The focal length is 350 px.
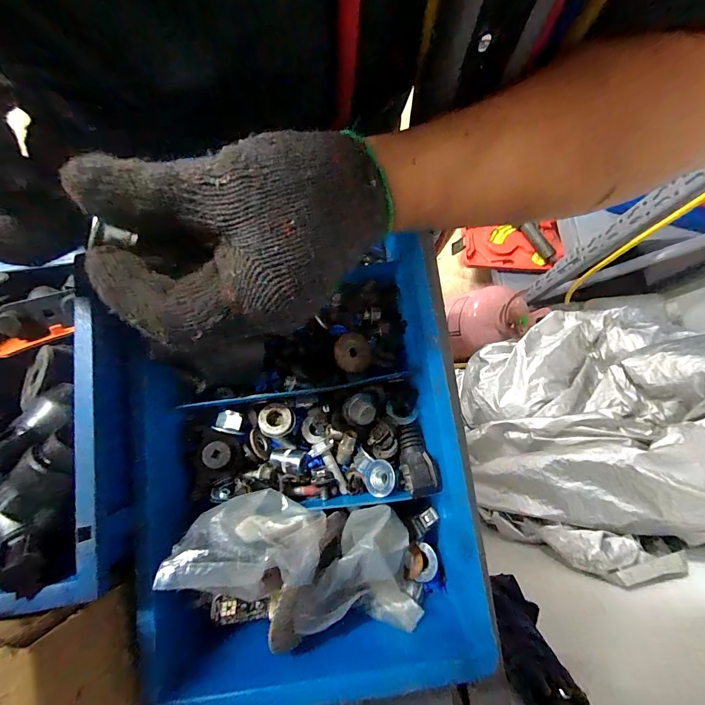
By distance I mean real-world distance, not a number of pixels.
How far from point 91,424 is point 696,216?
3.924 ft

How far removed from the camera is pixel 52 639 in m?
0.163

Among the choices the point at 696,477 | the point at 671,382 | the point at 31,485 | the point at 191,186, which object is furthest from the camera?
the point at 671,382

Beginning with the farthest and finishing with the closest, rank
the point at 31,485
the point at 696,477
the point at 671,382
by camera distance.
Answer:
the point at 671,382, the point at 696,477, the point at 31,485

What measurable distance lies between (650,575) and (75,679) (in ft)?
2.554

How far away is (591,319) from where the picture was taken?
947mm

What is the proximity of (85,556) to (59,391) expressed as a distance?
0.359 ft

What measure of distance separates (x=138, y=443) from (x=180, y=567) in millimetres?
80

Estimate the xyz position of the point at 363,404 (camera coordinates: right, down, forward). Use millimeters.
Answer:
(8, 38, 254)

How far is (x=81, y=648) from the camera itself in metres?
0.175

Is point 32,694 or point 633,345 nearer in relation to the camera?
point 32,694

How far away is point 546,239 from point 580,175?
118.8cm

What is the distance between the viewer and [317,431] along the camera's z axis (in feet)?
0.906

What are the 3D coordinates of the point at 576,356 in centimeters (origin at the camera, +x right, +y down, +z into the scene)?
(58.7, 1.1, 91.2)

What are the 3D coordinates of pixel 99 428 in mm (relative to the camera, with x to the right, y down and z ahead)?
(-142, 42, 195)

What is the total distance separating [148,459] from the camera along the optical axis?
22.1 cm

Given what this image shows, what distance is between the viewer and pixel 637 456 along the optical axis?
0.613m

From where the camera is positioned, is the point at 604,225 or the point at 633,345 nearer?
the point at 604,225

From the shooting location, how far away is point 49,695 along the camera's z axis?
153 millimetres

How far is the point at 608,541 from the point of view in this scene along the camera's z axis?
64.2 centimetres

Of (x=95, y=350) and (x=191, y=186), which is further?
(x=95, y=350)

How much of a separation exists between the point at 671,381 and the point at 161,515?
925 mm

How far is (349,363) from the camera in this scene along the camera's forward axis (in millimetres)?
251
